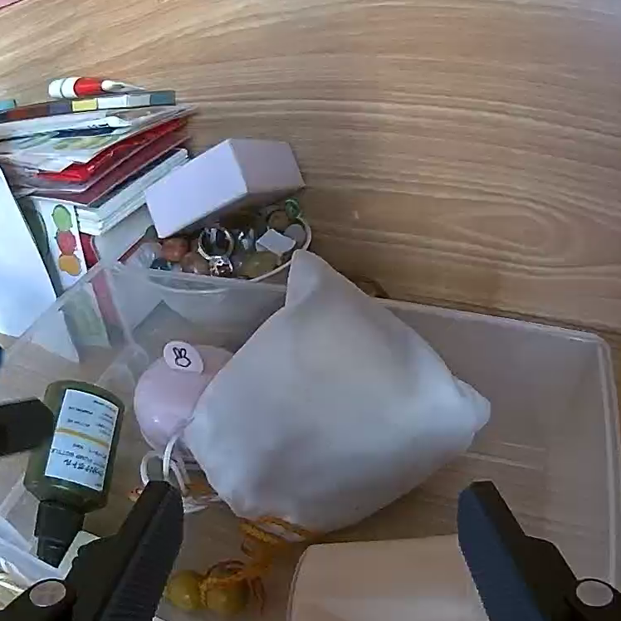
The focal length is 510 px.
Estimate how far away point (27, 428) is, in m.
0.152
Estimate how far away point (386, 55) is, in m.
0.254
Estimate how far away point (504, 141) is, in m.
0.262
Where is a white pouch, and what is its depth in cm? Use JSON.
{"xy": [336, 409], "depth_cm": 18.4}
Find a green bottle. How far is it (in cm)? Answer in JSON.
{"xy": [69, 473], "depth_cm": 19.8}
